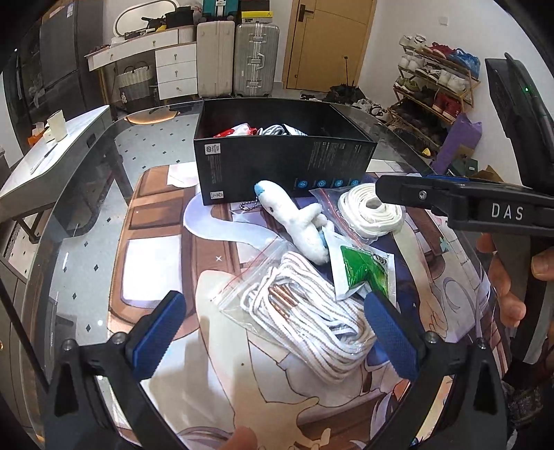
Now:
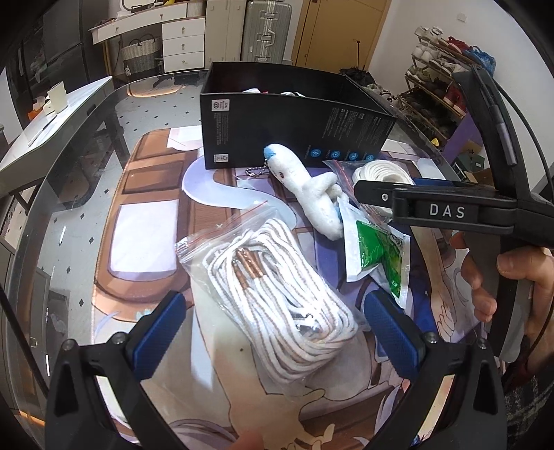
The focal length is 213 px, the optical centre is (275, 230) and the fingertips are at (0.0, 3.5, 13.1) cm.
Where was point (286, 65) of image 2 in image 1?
[274, 98]
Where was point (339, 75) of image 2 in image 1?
[324, 102]
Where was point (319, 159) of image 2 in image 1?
[306, 189]
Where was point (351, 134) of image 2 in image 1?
[334, 164]
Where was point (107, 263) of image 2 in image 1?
[120, 293]
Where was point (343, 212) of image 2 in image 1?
[328, 239]
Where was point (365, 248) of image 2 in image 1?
[350, 269]
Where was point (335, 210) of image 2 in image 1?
[320, 239]
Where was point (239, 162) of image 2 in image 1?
[234, 197]
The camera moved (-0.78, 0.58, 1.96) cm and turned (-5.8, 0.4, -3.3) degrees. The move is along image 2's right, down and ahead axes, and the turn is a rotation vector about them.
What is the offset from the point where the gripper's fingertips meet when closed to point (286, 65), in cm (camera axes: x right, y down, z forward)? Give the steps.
Match in image 1: (274, 98)
Lens distortion: too large to triangulate
Estimated depth: about 19.8 cm
Right of the camera: about 1.3 cm
Down from the camera: about -19.6 cm
From the fingertips = (right, down, depth) - fingertips = (1.3, -19.6, 19.8) - (0.0, 3.5, 13.1) = (1.3, -23.1, 6.7) cm
Between the fingers? no
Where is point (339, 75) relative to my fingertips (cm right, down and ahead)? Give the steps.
Match in image 1: (324, 102)
Lens distortion: too large to triangulate
Estimated depth: about 21.4 cm
Right of the camera: about 8.3 cm
Down from the camera: about -20.1 cm
From the fingertips = (right, down, depth) - fingertips = (8.3, -20.1, 21.4) - (0.0, 3.5, 13.1) = (8.3, -23.6, 8.3) cm
Between the fingers? no
